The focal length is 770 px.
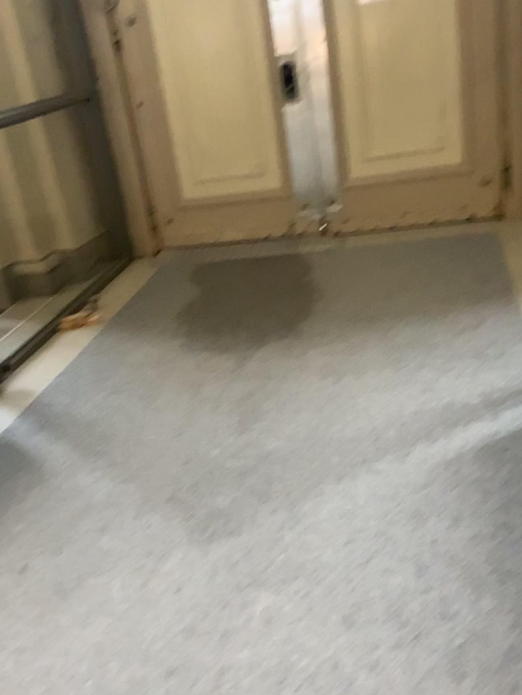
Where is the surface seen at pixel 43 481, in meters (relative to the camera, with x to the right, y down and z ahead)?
(-0.78, 0.48, 2.75)

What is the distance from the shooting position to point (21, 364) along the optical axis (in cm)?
383

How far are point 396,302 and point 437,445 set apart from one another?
1382 mm

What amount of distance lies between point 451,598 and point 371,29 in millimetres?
3701

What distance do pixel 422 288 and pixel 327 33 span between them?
184cm

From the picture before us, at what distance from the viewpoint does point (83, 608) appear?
2.07 metres

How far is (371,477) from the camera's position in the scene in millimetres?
2489

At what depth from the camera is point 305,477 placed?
100.0 inches

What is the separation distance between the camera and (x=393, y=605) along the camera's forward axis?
1941mm

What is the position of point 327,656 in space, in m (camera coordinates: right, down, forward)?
(0.16, 0.72, 1.81)

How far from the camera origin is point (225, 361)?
350 cm

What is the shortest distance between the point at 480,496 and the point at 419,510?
19 centimetres

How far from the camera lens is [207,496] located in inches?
99.0

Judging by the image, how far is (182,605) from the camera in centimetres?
204

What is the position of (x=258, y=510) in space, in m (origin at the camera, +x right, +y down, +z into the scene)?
(-0.01, 0.51, 2.40)

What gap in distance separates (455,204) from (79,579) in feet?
11.9

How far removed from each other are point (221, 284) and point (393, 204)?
129 cm

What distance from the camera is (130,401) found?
3.27 m
